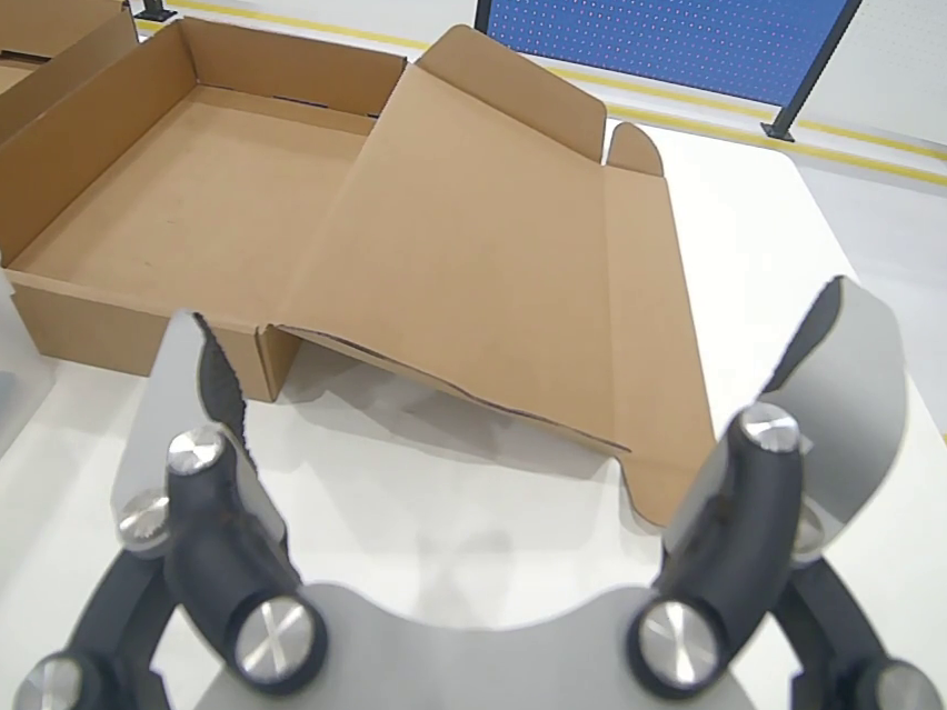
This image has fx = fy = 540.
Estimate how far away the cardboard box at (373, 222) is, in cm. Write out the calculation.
Real size ≈ 48.1 cm
Edges: (26, 126), (688, 310)
Apparent size = √((688 − 26)² + (310 − 126)²) = 687 px
Distance from the camera = focal length × real size / apparent size = 540 × 48.1 / 687 = 37.8 cm
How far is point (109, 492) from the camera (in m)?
0.26
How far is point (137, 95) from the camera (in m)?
0.43
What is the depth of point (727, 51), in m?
2.33
